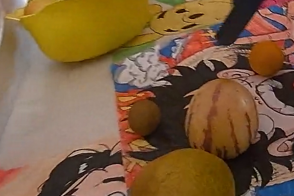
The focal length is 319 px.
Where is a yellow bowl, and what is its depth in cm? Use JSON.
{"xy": [89, 26], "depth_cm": 36.6}
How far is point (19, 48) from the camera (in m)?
0.430
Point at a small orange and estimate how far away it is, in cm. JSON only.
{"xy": [267, 57], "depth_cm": 27.7}
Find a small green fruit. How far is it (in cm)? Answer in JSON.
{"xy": [145, 116], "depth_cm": 25.3}
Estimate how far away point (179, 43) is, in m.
0.355
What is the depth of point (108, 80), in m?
0.356
